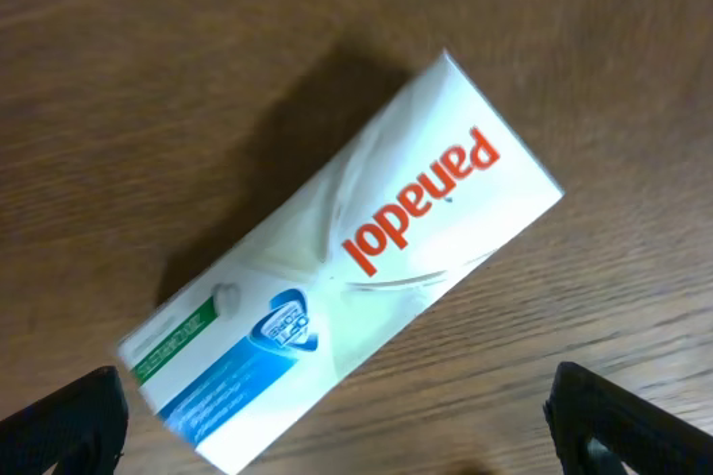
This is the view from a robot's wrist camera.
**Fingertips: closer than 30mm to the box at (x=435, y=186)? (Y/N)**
N

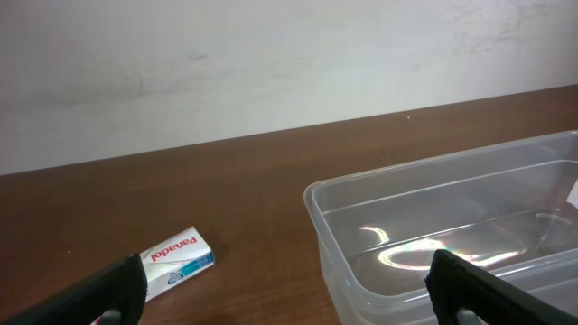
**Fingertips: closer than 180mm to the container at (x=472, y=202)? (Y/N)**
N

